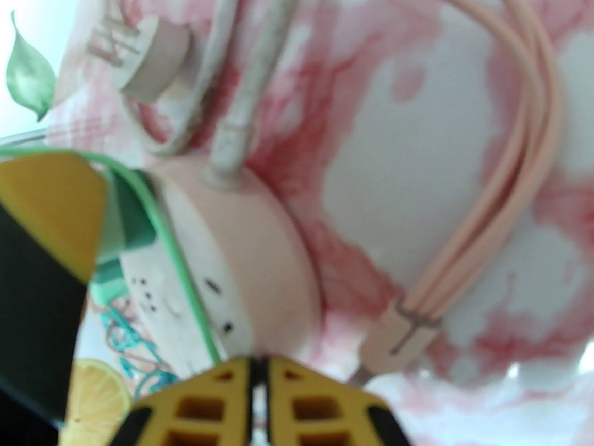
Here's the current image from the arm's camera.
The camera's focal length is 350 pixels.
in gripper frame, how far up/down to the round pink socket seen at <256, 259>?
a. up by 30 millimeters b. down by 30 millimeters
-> a
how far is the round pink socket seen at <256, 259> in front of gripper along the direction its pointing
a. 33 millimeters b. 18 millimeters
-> b
